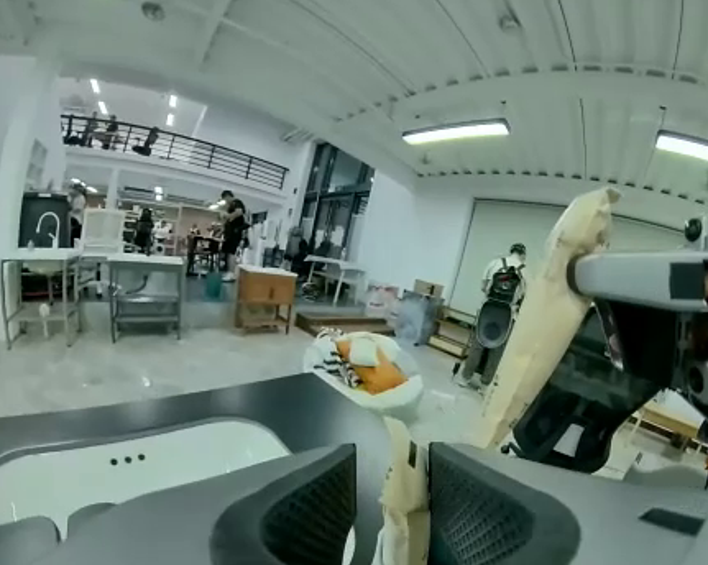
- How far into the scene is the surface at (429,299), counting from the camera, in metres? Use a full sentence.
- Seen from the camera, the surface at (429,299) lies at a depth of 4.087 m.
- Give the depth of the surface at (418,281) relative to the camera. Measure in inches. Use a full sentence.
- The depth of the surface at (418,281) is 184.2 in.
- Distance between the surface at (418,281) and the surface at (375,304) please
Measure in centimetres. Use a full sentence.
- The 3D distance between the surface at (418,281) and the surface at (375,304) comes to 94.0 cm.
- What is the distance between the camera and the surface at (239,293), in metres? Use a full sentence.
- Measured from the camera, the surface at (239,293) is 3.088 m away.
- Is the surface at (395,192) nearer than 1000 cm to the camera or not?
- yes
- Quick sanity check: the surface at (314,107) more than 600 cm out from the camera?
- no
